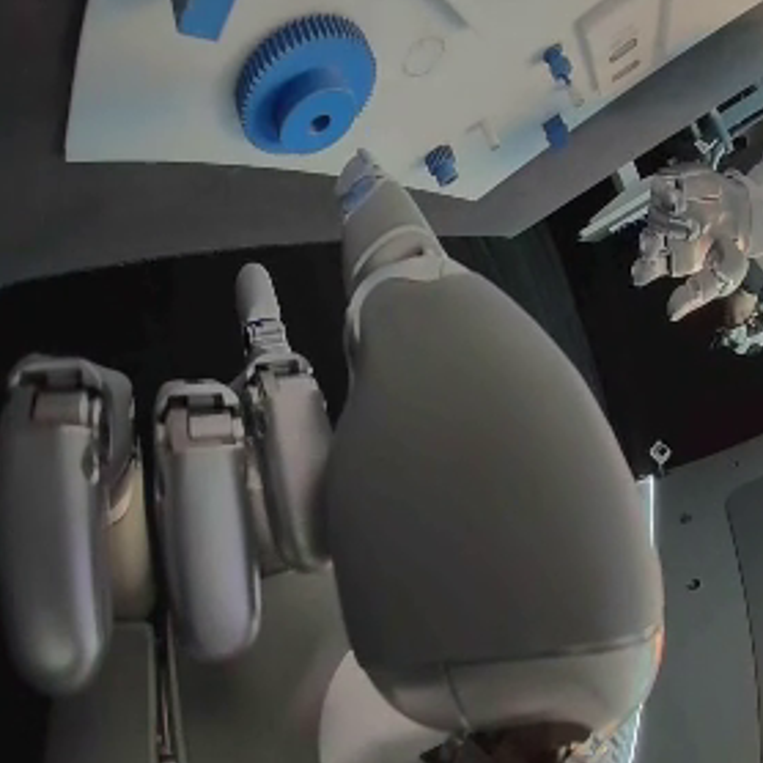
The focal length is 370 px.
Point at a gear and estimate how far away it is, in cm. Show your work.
Pixel: (311, 78)
Edges: (306, 17), (306, 152)
Size in the image = 152 − 17 = 135 px
Physical size ≈ 4.4 cm
Depth = focal length × physical size ÷ size in the image = 370 × 4.4 ÷ 135 = 12.1 cm
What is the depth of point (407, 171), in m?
0.267
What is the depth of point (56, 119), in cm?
10.0
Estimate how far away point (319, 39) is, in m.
0.112
